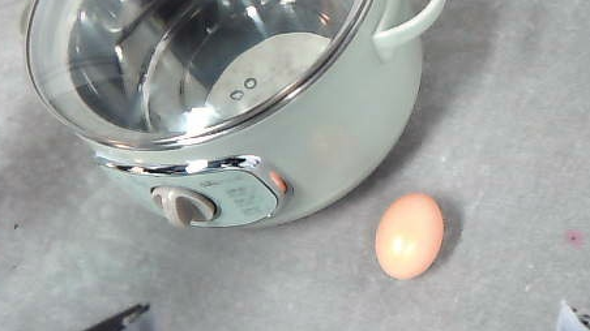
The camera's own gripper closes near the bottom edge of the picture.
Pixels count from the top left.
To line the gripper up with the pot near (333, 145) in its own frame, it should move 0.02 m left and 0.02 m down.
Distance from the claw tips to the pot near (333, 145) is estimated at 0.24 m.
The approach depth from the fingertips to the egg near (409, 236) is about 0.22 m.
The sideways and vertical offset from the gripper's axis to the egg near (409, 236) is 0.03 m right and 0.08 m down.
